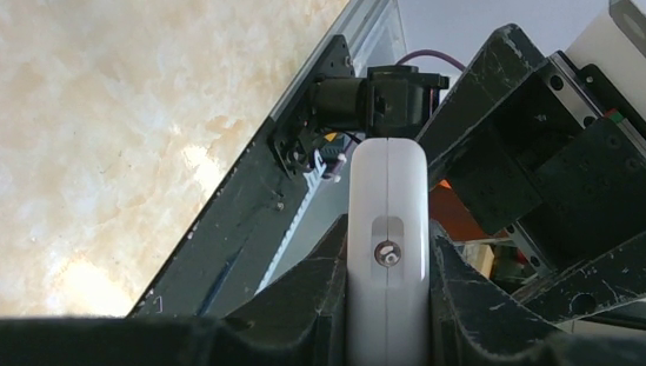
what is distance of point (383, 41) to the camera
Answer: about 76.3 cm
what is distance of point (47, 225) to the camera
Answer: about 32.3 cm
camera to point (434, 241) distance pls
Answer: about 12.5 cm
